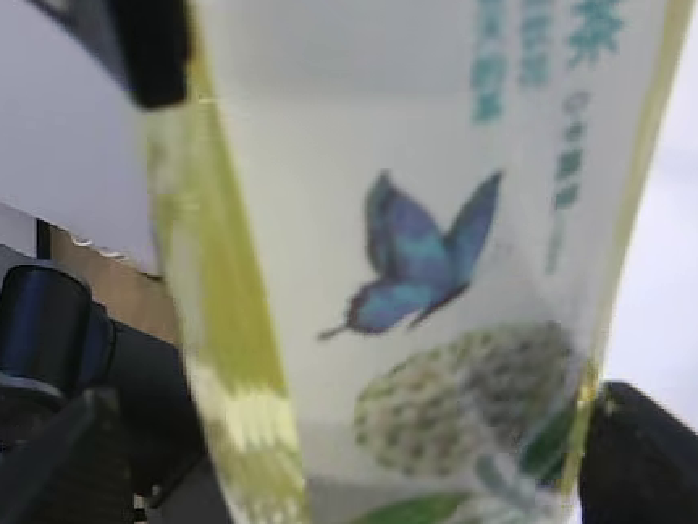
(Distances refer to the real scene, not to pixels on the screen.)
The direct distance between the spot at x=626, y=343 and the spot at x=689, y=437 works out to 0.288 m.
From the lens, the spot at x=49, y=59 is about 0.983 m away.
The distance from the camera to the spot at x=689, y=437 comes out to 0.099 m.
The camera sees the spot at x=102, y=122 at a depth of 1.058 m.
The spot at x=42, y=177 sits 1.121 m from the camera.
